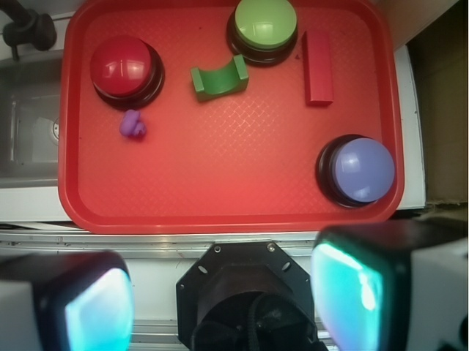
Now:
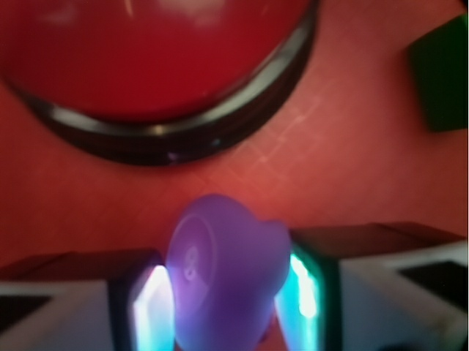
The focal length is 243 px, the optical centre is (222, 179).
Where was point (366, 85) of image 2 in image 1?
[181, 90]
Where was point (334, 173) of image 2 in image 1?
[171, 113]
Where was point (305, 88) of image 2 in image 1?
[164, 91]
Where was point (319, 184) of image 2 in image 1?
[166, 115]
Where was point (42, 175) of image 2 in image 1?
[97, 110]
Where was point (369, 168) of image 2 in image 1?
[181, 112]
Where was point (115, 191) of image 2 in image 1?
[115, 114]
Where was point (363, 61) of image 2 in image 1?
[181, 84]
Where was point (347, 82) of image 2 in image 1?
[176, 89]
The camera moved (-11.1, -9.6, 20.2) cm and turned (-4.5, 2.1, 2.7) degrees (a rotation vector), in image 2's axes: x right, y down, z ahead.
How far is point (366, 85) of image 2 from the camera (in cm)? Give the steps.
In image 1: (181, 90)
Lens distortion: too large to triangulate
Depth by eye ~ 7.4 cm
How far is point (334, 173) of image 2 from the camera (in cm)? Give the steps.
In image 1: (171, 113)
Lens distortion: small
With the camera's turn undone = (171, 113) rotated by (4.5, -2.1, -2.7) degrees = (157, 94)
Shift in x = 157 - 334 = -177 px
Pixels from centre = 157 - 222 = -65 px
Depth = (focal length * move right - pixels from centre * move ahead) / shift = (243 * (-11.1) - (-65) * 20.2) / (-177) = (-2697.3 - (-1313)) / (-177) = -1384.3 / (-177) = 7.8 cm
